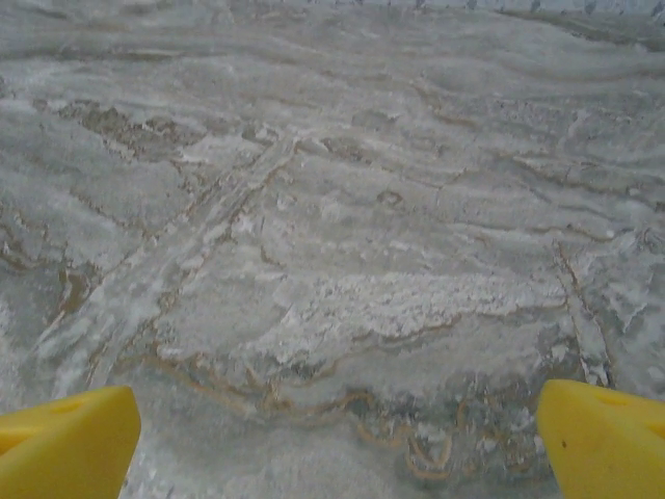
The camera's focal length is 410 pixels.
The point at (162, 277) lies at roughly 21.2 cm from the camera.
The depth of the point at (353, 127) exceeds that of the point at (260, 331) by 9.2 cm.
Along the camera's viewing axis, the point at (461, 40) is 35.9 cm out.
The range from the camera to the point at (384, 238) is 22.5 cm.
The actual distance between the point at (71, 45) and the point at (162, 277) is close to 29.2 cm.
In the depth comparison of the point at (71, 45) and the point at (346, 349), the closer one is the point at (346, 349).
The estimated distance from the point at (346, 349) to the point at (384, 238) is 6.9 cm.
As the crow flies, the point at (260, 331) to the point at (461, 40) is 31.8 cm.
